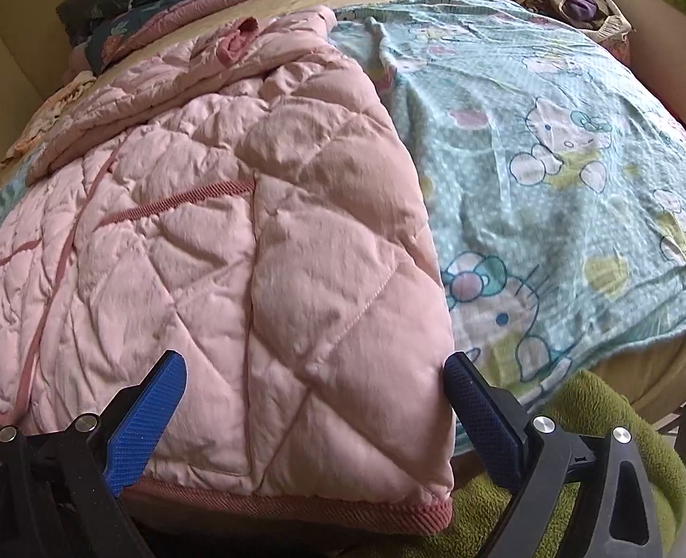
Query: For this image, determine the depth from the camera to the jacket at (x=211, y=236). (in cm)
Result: 16.2
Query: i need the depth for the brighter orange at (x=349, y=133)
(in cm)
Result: brighter orange not found
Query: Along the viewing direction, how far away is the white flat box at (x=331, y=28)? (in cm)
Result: not in this picture
